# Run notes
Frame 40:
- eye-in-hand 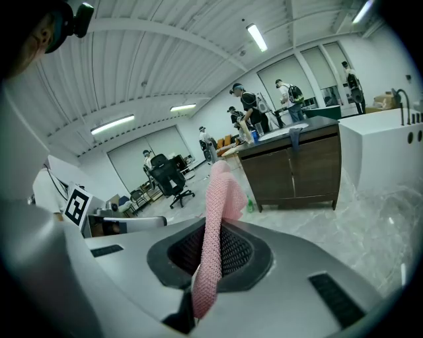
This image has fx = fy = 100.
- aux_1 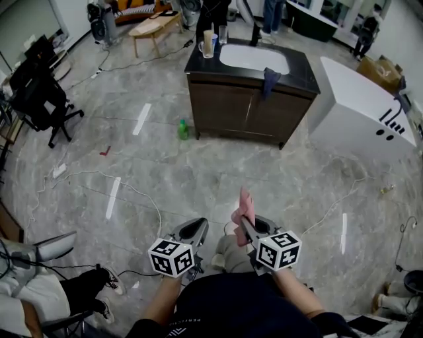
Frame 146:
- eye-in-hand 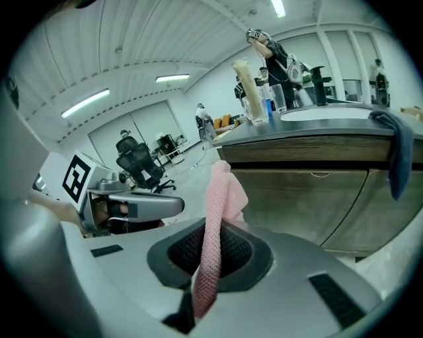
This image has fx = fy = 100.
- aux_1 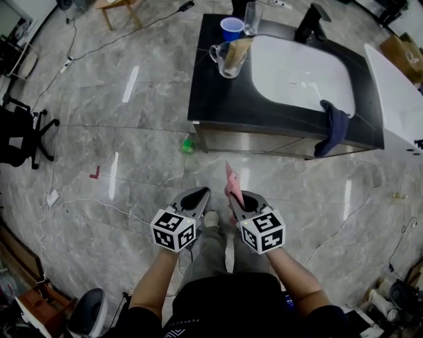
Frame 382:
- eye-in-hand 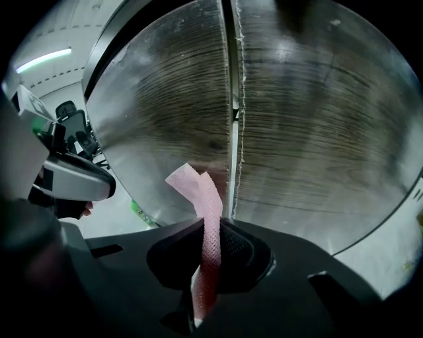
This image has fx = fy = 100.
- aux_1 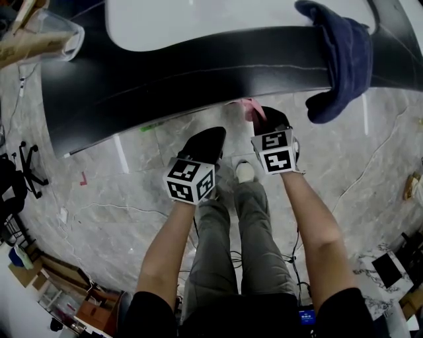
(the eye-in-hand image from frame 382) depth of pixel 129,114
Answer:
About 0.10 meters
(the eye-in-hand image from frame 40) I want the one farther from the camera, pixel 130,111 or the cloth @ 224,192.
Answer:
Pixel 130,111
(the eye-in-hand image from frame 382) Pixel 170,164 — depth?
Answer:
About 0.13 meters
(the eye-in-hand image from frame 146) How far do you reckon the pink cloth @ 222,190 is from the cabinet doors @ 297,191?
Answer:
About 0.24 meters
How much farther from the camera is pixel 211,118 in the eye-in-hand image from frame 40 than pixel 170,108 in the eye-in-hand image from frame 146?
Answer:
0.71 meters
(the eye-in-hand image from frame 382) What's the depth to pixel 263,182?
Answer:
About 0.09 meters
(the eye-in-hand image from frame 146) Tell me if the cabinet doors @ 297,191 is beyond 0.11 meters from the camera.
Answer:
Yep
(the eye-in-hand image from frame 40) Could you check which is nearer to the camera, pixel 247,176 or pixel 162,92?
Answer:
Pixel 247,176
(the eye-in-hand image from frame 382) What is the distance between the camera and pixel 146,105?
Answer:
About 0.08 meters
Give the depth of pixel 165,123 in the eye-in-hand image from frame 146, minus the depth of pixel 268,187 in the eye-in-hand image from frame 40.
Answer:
3.13 meters
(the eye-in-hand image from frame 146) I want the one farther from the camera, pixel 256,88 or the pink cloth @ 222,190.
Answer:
Pixel 256,88
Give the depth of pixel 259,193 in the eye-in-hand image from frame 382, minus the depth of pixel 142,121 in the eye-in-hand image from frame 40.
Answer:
-3.17 meters
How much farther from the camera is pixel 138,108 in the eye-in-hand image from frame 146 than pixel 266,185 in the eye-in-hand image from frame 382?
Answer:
2.94 meters
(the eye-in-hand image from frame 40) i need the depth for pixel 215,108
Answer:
About 4.27 meters
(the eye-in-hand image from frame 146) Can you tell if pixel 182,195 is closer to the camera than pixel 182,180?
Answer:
Yep
